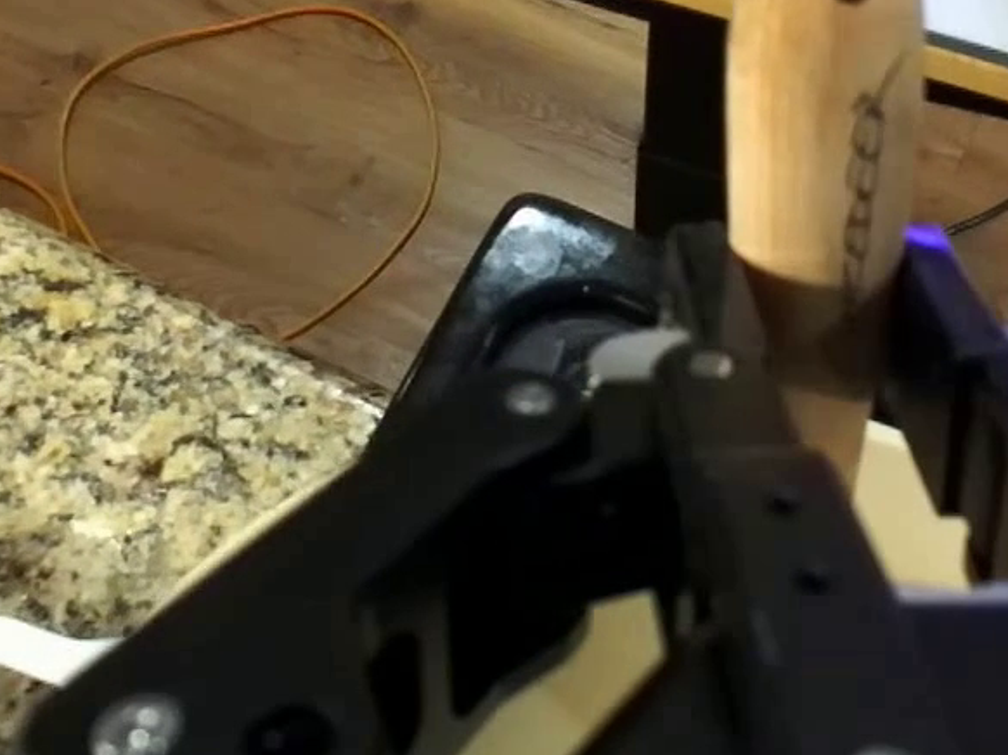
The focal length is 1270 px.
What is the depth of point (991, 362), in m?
0.131
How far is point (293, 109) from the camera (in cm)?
147.4
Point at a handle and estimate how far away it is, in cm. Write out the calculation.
Position in the image: (823, 32)
Edge pixels: (727, 123), (915, 131)
Size in pixels = sqrt((915 - 727)^2 + (131 - 123)^2) = 188 px
Physical size: about 2.2 cm
Distance from the camera = focal length * physical size / size in pixels = 1270 * 2.2 / 188 = 14.9 cm
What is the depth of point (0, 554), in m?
0.403
